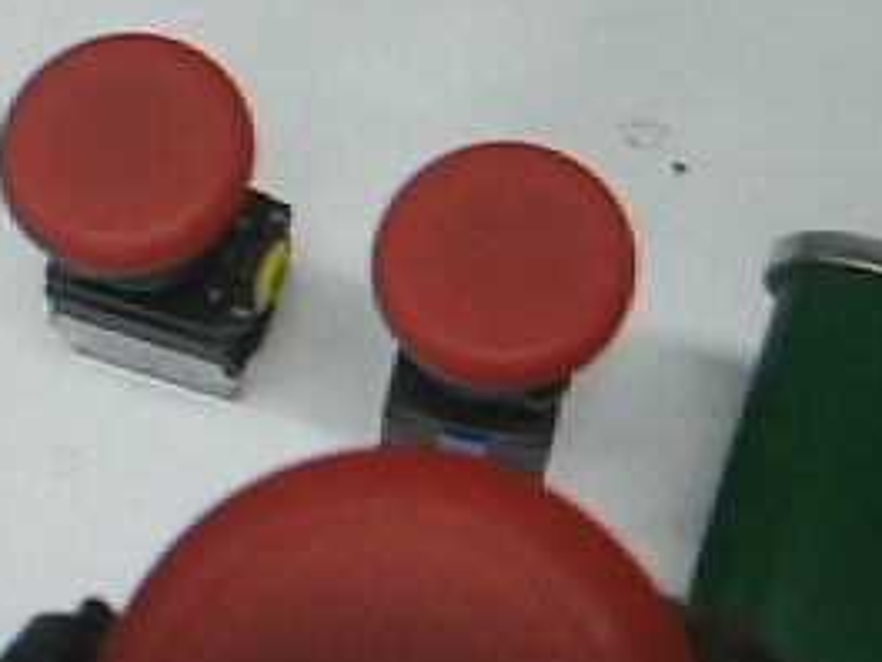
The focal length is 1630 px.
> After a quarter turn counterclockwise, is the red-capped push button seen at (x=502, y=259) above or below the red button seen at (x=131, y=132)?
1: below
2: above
2
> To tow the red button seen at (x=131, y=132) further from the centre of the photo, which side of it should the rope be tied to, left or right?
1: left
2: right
1
